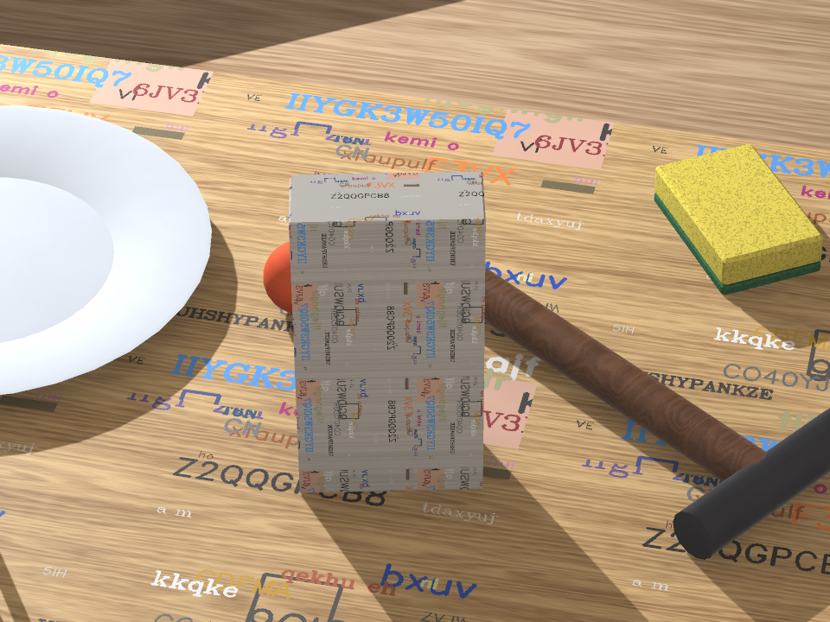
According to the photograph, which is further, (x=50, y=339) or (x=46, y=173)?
(x=46, y=173)

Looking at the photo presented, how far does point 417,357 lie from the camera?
59.22 inches

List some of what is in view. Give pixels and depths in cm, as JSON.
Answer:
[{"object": "box", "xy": [388, 330], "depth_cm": 149.3}]

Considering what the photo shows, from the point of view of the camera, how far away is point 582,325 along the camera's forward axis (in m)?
1.660

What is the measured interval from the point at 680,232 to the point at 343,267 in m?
0.306

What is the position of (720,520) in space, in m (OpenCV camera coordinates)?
(0.149, 0.102, 1.511)

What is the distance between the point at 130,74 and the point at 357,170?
0.165m

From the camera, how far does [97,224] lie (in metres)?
1.723

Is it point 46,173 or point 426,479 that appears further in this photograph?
point 46,173

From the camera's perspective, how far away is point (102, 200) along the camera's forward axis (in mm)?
1736

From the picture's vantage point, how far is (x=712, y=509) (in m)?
1.512

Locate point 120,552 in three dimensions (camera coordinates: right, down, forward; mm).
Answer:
(-145, 119, 1530)

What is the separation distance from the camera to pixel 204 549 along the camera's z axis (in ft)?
5.023

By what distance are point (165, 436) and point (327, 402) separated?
4.48 inches

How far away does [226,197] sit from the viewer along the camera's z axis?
1.747 m

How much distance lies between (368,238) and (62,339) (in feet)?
0.821

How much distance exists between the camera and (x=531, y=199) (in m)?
1.745

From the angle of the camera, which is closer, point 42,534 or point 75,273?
point 42,534
